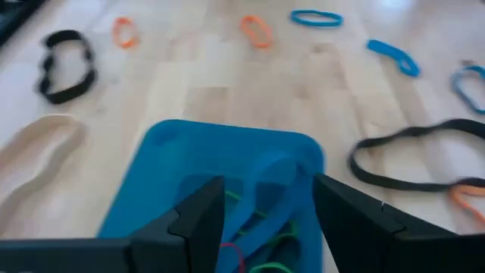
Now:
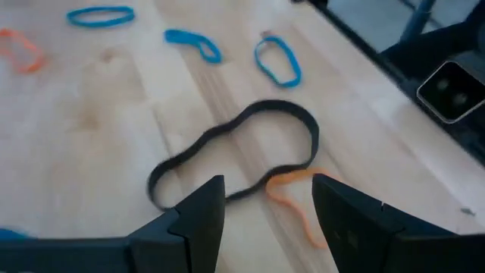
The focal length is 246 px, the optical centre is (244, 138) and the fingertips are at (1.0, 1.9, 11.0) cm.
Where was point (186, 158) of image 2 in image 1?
[379, 143]
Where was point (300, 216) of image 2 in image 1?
out of view
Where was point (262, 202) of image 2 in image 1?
[445, 202]
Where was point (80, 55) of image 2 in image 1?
[297, 44]
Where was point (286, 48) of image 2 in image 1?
out of view
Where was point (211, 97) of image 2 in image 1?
[404, 103]
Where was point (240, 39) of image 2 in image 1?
[438, 62]
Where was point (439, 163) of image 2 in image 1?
out of view
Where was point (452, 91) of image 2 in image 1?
out of view
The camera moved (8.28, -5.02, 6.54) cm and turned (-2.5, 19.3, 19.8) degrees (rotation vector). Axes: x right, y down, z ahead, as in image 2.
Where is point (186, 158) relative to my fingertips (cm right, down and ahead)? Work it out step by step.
Same point in image 1: (379, 143)
Lens distortion: small
Without the rotation = (379, 143) rotated by (2.5, -19.3, -19.8) degrees = (280, 105)
Shift in x = 280 - 186 = 94 px
Pixels from centre = 280 - 244 = 36 px
Depth = (focal length * move right - pixels from centre * move ahead) / shift = (246 * 8.28 - 36 * 6.54) / 94 = (2036.88 - 235.44) / 94 = 1801.44 / 94 = 19.2 cm
Right of the camera = (x - centre x) * depth / focal length = (186 - 244) * 19.2 / 246 = -4.5 cm
Down from the camera = (y - centre y) * depth / focal length = (158 - 138) * 19.2 / 246 = 1.6 cm
From the fingertips = (right, down, depth) - fingertips = (-4.5, 1.6, 19.2) - (1.0, 1.9, 11.0) = (-5.5, -0.3, 8.2) cm
Between the fingers? no
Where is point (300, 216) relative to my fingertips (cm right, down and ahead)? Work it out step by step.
Same point in image 1: out of view, so can't triangulate
Depth ~ 17.4 cm
Right of the camera = (x - centre x) * depth / focal length = (300 - 244) * 17.4 / 246 = 4.0 cm
Down from the camera = (y - centre y) * depth / focal length = (216 - 138) * 17.4 / 246 = 5.5 cm
From the fingertips = (right, down, depth) - fingertips = (4.0, 5.5, 17.4) - (1.0, 1.9, 11.0) = (3.0, 3.6, 6.4) cm
Between the fingers? no
